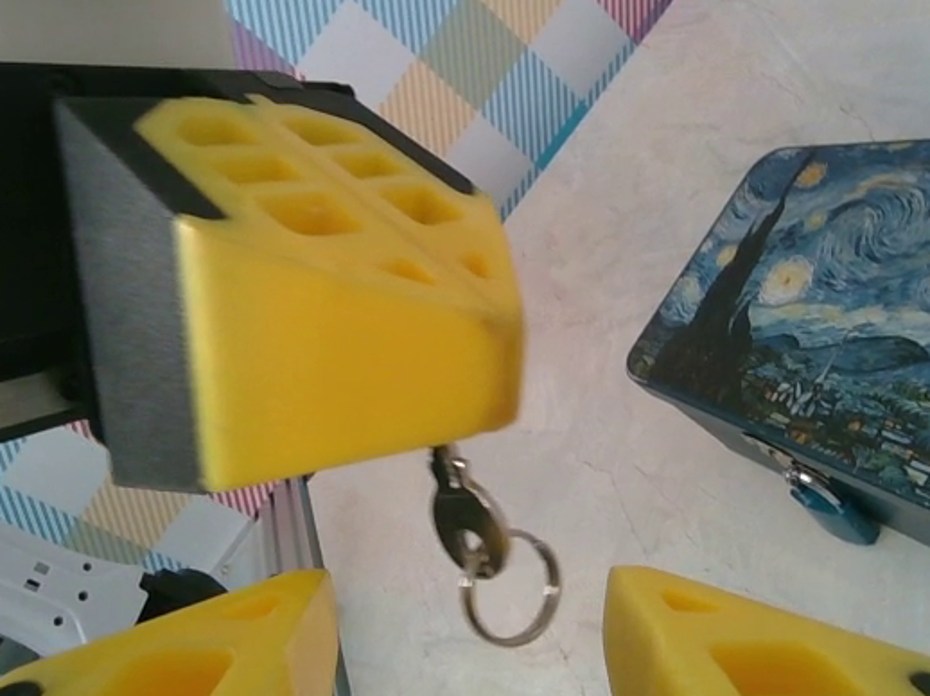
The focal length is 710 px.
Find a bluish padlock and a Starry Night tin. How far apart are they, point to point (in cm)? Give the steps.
Bluish padlock: pixel (833, 506), depth ≈ 26.4 cm
Starry Night tin: pixel (869, 338), depth ≈ 23.3 cm
Difference across the image ≈ 6.4 cm
Depth difference = 26.4 - 23.3 = 3.1 cm
Distance = √(difference across the image² + depth difference²) = √(6.4² + 3.1²) = 7.1 cm
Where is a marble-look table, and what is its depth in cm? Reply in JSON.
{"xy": [824, 51], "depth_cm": 46.9}
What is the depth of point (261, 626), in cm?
7.4
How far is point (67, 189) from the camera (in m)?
0.097
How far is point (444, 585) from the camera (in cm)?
46.7
